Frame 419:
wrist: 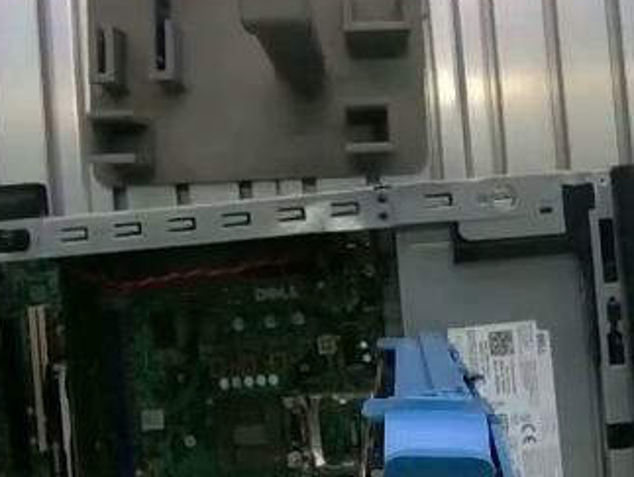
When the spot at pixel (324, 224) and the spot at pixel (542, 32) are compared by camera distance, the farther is the spot at pixel (542, 32).
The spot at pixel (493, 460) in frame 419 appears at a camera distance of 13 cm.
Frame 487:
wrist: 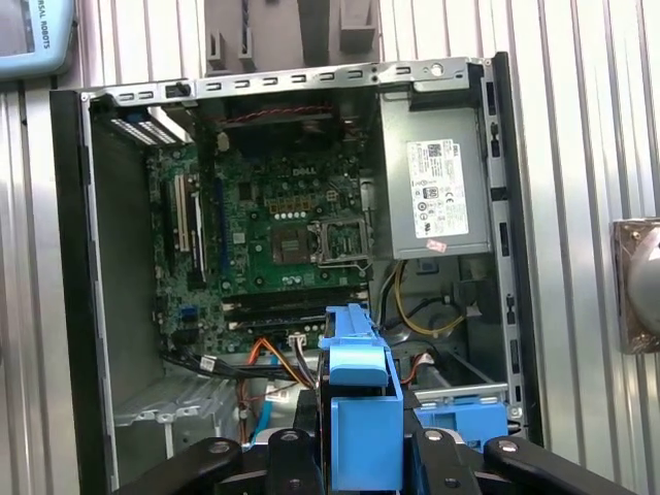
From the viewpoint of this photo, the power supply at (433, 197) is 33 cm away.
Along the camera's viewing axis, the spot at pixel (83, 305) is 31 cm out.
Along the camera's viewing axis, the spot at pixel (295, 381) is 42 cm out.
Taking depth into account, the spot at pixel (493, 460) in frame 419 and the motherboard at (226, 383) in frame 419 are 35 cm apart.
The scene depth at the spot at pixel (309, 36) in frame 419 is 39 cm.
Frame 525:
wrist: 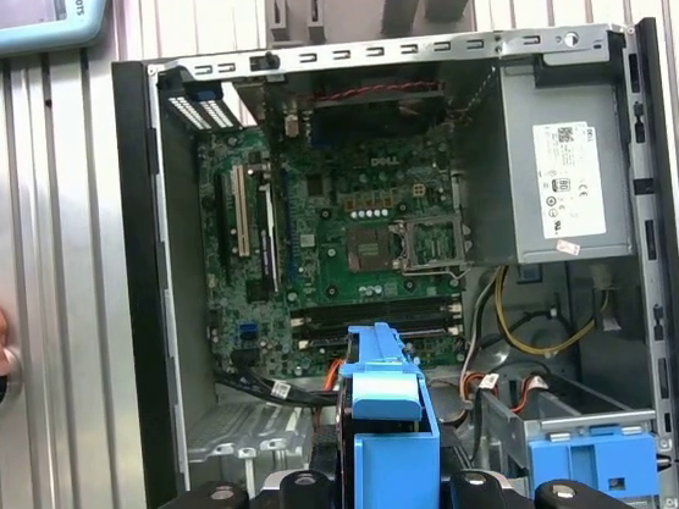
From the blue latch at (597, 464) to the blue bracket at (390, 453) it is 26 cm.
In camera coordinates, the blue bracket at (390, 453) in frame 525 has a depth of 12 cm.
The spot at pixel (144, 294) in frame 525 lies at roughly 31 cm from the camera.
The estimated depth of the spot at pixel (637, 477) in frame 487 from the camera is 48 cm.
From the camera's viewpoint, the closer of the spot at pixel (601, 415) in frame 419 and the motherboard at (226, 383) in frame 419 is the spot at pixel (601, 415) in frame 419.
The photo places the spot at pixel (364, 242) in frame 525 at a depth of 46 cm.
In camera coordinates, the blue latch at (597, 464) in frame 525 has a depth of 31 cm.
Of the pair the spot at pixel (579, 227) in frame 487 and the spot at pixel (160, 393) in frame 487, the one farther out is the spot at pixel (579, 227) in frame 487.
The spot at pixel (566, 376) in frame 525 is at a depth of 46 cm.
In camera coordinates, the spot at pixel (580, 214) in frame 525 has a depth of 32 cm.
